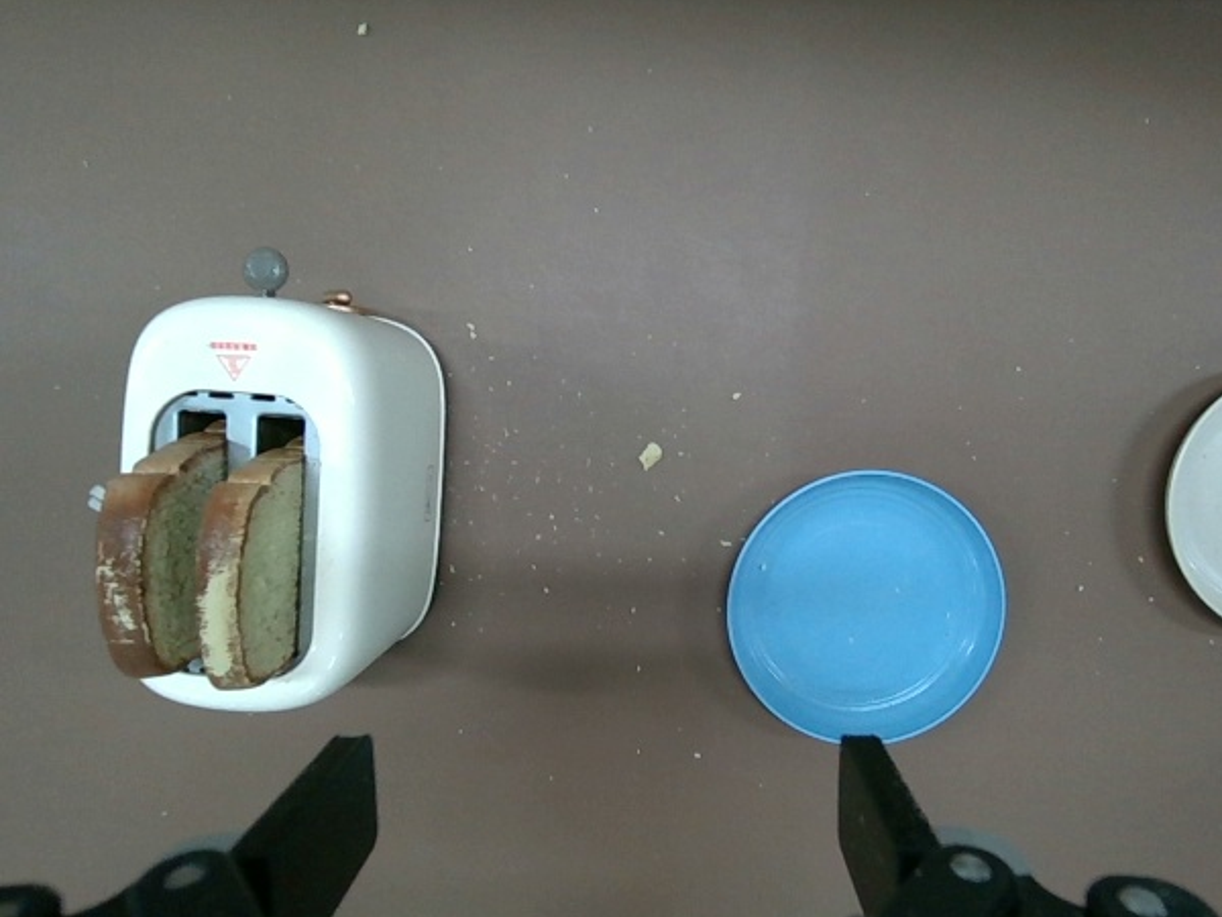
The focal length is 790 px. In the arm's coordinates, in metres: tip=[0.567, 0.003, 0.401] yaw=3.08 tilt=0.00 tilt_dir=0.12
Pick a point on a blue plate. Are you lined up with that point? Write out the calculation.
Blue plate: at (866, 587)
Spot straight below the gripper: (647, 489)
Gap right in the image ≈ 0.157 m
Gap up in the image ≈ -0.075 m
Image right, in the arm's axes = (cos(yaw), sin(yaw)) = (cos(3.08), sin(3.08)) = (-0.998, 0.062)
Image up, in the arm's axes = (-sin(yaw), cos(yaw)) = (-0.062, -0.998)
Move = gap right × image right + gap up × image up = 0.157 × (-0.998, 0.062) + (-0.075) × (-0.062, -0.998) = (-0.152, 0.085) m
New position = tip + move = (0.567, 0.003) + (-0.152, 0.085) = (0.415, 0.088) m
Distance to move = √((-0.152)² + 0.085²) = 0.174 m
Lined up (within 0.02 m)? 0.174 ≥ 0.02, so no
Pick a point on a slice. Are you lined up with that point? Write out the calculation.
Slice: at (151, 514)
Spot straight below the gripper: (647, 489)
Gap right in the image ≈ -0.215 m
Gap up in the image ≈ 0.024 m (measured in the arm's xy plane; from this camera angle, the point appears below the landing spot)
Image right, in the arm's axes = (cos(yaw), sin(yaw)) = (cos(3.08), sin(3.08)) = (-0.998, 0.062)
Image up, in the arm's axes = (-sin(yaw), cos(yaw)) = (-0.062, -0.998)
Move = gap right × image right + gap up × image up = -0.215 × (-0.998, 0.062) + 0.024 × (-0.062, -0.998) = (0.213, -0.037) m
New position = tip + move = (0.567, 0.003) + (0.213, -0.037) = (0.780, -0.034) m
Distance to move = √(0.213² + (-0.037)²) = 0.216 m
Lined up (within 0.02 m)? 0.216 ≥ 0.02, so no
